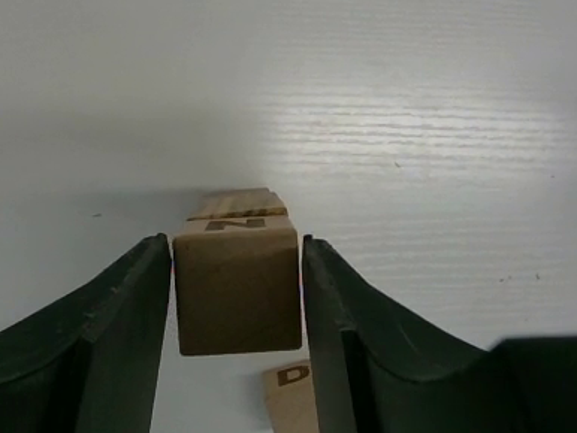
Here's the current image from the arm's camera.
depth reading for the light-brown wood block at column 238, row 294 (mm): 142
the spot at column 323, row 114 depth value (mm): 286
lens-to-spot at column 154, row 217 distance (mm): 285
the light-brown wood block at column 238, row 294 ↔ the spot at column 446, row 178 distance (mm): 181
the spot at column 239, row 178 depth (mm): 287
